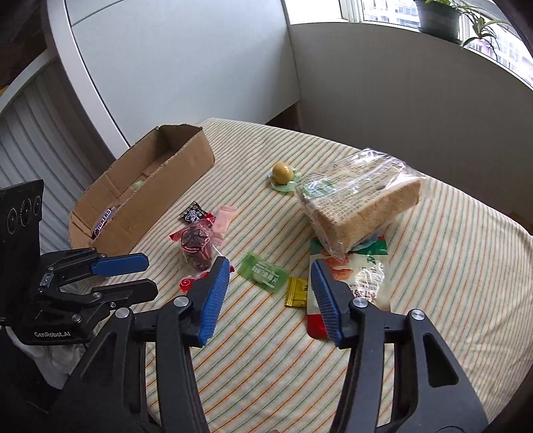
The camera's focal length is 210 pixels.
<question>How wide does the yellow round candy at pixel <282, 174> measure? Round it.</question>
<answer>Something like 3 centimeters.</answer>
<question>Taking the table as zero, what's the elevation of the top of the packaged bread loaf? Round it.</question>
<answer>It reaches 6 centimeters.</answer>
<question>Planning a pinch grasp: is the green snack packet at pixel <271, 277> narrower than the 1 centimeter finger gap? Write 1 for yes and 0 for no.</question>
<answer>0</answer>
